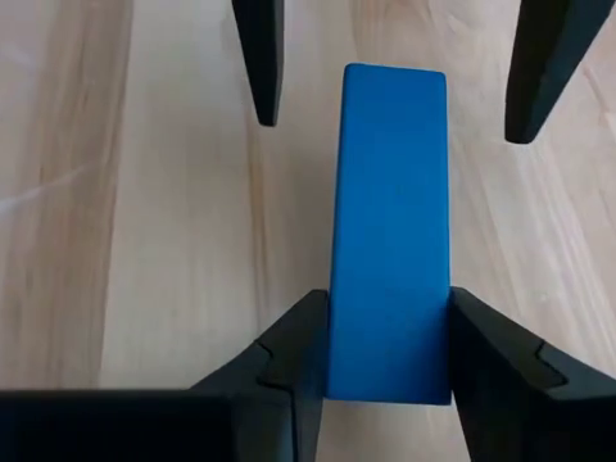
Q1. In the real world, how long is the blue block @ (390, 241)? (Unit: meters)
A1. Approximately 0.087 m

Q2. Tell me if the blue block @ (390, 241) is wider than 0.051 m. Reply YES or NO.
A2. NO

